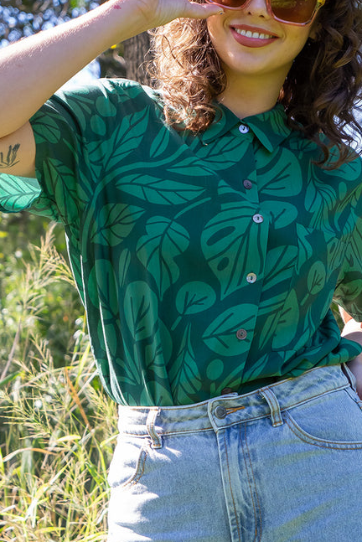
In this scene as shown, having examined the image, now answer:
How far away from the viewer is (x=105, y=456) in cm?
286

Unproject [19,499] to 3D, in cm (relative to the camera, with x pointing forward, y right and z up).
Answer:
(275, -55, -78)

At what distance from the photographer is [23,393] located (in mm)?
2681

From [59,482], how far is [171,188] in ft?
5.72

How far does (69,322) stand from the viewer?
4460 mm

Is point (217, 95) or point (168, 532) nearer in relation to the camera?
point (168, 532)

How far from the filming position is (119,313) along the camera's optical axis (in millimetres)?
1572

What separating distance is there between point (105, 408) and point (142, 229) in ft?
3.95

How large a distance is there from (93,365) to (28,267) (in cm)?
54

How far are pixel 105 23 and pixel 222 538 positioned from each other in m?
0.93

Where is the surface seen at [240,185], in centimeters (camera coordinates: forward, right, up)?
(163, 12, 17)

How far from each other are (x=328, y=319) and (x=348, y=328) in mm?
318

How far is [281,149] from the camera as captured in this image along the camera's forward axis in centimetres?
175

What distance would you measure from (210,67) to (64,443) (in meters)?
1.44

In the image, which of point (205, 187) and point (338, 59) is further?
point (338, 59)

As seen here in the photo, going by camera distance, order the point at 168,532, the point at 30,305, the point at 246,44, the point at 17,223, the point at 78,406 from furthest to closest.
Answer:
1. the point at 17,223
2. the point at 30,305
3. the point at 78,406
4. the point at 246,44
5. the point at 168,532

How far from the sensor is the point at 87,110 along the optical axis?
1.58m

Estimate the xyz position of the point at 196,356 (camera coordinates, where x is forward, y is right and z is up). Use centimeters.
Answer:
(152, 3, -16)

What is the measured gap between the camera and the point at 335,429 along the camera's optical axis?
154 centimetres

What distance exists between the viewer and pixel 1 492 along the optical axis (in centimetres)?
289

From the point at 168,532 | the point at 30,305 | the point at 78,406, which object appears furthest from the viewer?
the point at 30,305

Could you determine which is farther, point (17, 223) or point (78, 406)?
point (17, 223)

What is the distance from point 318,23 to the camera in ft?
6.14
